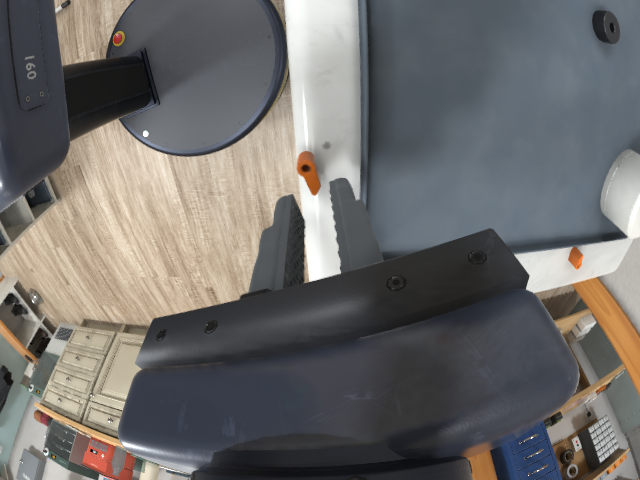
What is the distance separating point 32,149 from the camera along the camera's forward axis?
3.94 inches

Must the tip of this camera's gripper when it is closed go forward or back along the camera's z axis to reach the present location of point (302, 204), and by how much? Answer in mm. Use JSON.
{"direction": "forward", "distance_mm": 48}

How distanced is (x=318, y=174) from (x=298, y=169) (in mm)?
16

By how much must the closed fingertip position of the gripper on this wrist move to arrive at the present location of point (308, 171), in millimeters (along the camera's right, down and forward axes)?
(-5, -19, 4)

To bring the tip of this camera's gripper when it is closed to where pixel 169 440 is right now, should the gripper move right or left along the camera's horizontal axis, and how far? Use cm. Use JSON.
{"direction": "left", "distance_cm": 3.1}

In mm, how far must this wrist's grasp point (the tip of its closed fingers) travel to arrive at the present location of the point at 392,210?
65

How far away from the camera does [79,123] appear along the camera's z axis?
357 mm

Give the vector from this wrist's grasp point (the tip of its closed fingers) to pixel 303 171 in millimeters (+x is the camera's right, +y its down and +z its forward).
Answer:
(-8, -19, 4)

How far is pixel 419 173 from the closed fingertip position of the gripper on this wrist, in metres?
0.076

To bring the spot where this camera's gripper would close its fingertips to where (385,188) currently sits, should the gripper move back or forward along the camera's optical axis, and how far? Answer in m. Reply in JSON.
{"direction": "forward", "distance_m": 0.026}

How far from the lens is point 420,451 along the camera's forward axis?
33 mm

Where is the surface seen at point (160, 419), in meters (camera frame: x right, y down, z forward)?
(-0.038, 0.043, 0.048)

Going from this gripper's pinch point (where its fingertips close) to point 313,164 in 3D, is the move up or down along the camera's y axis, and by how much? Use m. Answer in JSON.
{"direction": "up", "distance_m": 0.022}

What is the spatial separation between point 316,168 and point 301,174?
12 millimetres

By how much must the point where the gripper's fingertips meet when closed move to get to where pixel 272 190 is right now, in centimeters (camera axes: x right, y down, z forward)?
(-19.3, -18.2, 95.3)

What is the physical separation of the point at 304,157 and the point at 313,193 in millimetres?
23

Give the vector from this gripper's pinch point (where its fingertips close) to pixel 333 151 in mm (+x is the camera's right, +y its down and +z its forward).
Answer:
(11, -35, 14)

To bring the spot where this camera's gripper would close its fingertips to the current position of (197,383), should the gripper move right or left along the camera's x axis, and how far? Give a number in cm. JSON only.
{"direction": "left", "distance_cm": 2.7}

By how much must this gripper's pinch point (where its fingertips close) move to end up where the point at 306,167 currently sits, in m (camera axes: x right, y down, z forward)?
(-0.006, -0.023, 0.011)

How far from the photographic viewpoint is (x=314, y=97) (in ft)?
0.485
